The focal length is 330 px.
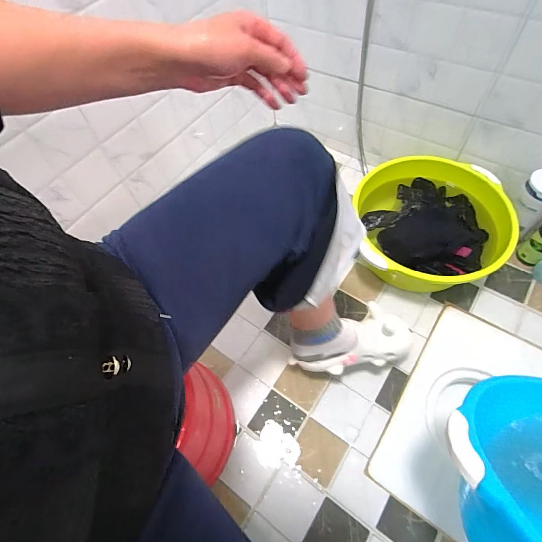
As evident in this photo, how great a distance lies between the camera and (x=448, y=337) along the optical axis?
78.8cm

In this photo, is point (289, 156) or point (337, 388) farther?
point (337, 388)

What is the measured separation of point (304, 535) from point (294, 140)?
682 millimetres

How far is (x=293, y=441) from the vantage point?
0.697 meters

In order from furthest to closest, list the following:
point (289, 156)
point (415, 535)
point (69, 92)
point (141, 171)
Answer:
point (141, 171) → point (415, 535) → point (289, 156) → point (69, 92)

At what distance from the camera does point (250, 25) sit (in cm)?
32.4

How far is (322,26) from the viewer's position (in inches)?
32.85

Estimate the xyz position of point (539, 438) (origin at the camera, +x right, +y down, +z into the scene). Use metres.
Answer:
(0.379, 0.236, 0.469)

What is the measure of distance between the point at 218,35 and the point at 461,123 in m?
0.729

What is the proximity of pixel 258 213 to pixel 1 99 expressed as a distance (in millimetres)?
271

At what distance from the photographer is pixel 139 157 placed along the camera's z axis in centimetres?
79.0

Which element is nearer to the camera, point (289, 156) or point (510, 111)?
point (289, 156)

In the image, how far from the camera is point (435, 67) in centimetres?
75.5

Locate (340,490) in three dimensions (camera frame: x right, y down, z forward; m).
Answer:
(0.137, 0.429, 0.650)

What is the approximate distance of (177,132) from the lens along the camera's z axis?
2.772 feet

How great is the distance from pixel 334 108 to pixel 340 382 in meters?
0.781

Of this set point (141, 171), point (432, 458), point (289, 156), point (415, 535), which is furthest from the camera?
point (141, 171)

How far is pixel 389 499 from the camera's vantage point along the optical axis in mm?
641

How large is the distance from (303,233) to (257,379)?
46.2 cm

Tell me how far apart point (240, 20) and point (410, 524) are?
0.826m

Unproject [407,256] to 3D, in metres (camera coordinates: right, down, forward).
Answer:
(0.306, -0.032, 0.741)

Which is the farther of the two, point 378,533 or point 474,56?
point 474,56

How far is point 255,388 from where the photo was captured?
0.747 meters
